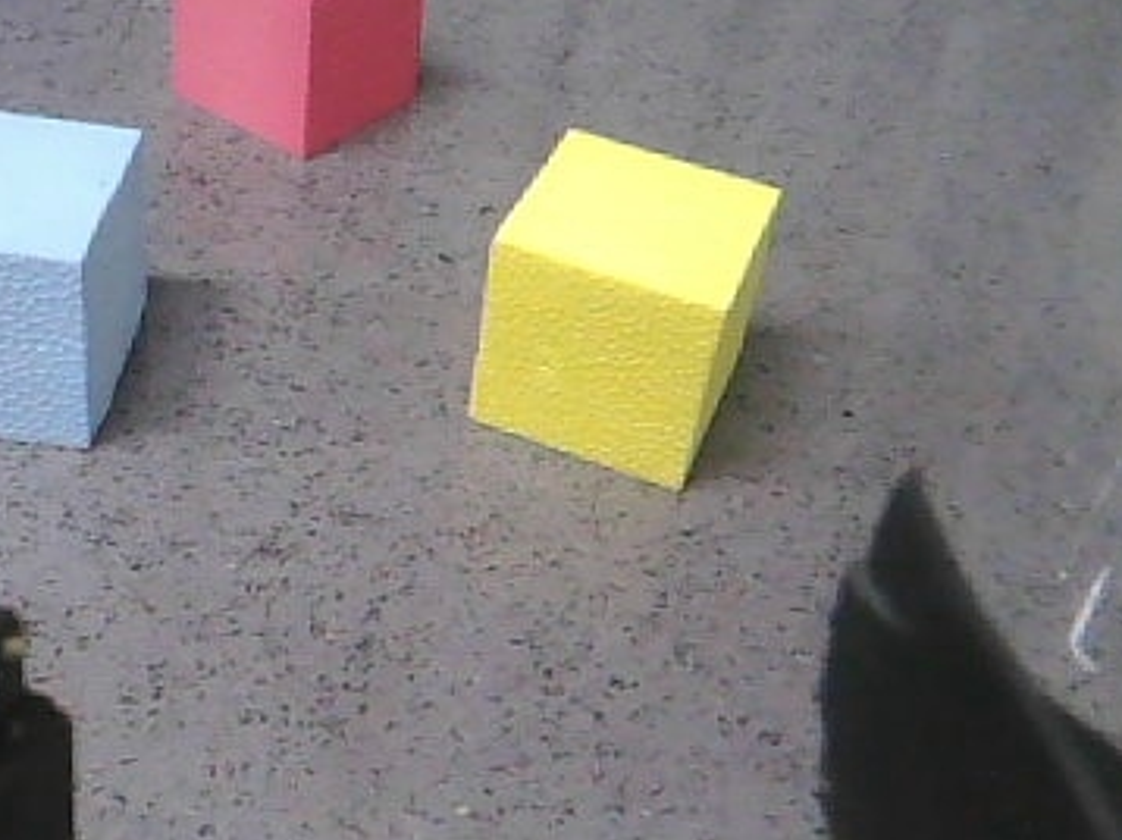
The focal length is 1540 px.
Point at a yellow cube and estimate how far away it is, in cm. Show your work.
Position in the image: (634, 255)
Endpoints: (569, 449), (660, 156)
Size in the image = √((660 - 569)² + (449 - 156)²) = 307 px
Physical size ≈ 8.2 cm
Depth = focal length × physical size / size in the image = 1540 × 8.2 / 307 = 41.1 cm
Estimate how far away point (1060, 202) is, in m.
0.53
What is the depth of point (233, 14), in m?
0.50
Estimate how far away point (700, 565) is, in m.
0.38
